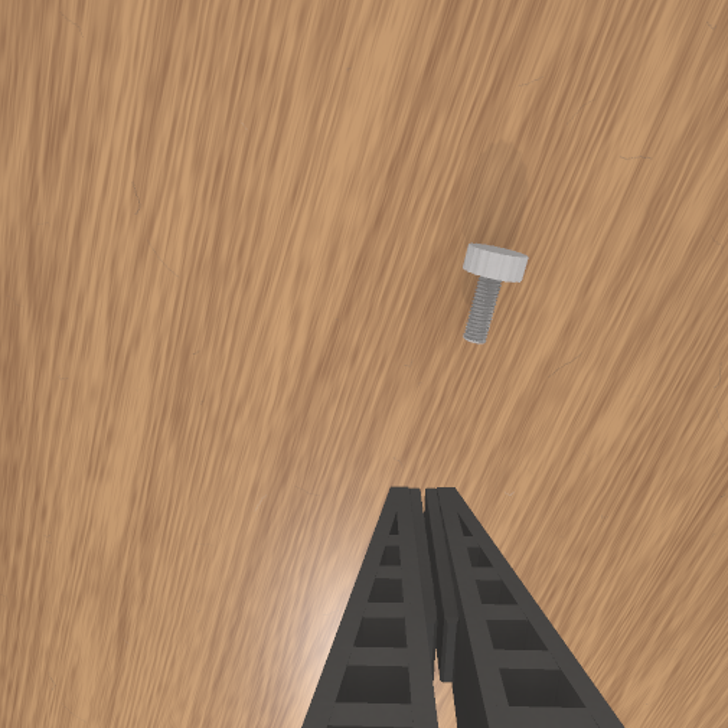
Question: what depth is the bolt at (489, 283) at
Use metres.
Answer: Roughly 0.186 m.

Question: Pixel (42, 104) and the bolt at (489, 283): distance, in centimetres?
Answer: It comes to 14.6 cm.

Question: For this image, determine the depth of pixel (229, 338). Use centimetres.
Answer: Close to 20.0 cm.

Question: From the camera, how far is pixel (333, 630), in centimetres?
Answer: The camera is 24.9 cm from pixel (333, 630).

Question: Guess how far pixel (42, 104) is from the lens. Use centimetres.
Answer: About 17.1 cm.

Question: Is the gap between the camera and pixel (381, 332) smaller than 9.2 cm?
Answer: No

